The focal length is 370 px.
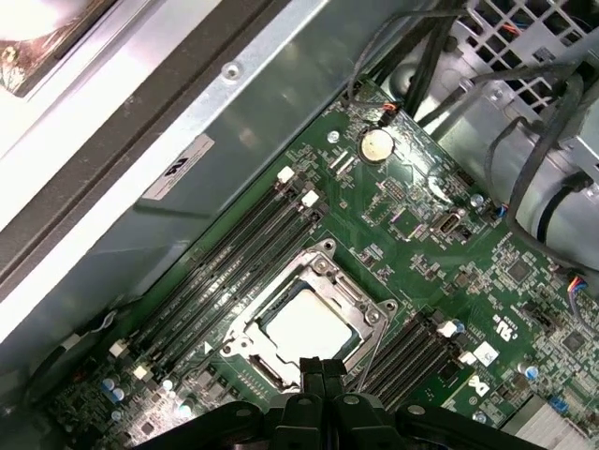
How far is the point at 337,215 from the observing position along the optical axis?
0.783ft

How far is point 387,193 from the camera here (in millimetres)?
238

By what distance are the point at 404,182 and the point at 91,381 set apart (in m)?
0.242

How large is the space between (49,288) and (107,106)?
0.212m

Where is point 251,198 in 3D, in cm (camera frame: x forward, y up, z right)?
(23.8, 2.0, -3.1)

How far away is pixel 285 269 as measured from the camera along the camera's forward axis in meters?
0.238

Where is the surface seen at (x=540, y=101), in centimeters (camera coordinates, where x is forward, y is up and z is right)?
(23.2, 8.1, 15.3)

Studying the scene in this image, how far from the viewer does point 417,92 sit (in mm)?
245

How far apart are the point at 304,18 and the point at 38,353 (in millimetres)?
188

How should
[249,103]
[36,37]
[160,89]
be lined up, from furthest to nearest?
[36,37] > [249,103] > [160,89]

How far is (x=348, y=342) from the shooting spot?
23.2 centimetres

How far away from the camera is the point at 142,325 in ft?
0.779

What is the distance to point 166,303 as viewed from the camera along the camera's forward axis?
0.238 meters

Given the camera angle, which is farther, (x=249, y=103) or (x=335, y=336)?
(x=335, y=336)

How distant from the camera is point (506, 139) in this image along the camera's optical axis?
0.250m

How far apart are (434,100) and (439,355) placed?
0.558 feet

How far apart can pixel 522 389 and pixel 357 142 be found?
191 mm

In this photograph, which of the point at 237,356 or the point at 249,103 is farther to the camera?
the point at 237,356

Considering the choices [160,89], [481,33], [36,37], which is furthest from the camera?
[36,37]

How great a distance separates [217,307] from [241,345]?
1.11 inches

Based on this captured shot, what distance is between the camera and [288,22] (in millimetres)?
90

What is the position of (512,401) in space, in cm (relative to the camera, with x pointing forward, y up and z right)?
(23.8, -11.2, 13.9)

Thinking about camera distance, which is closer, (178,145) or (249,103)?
(178,145)
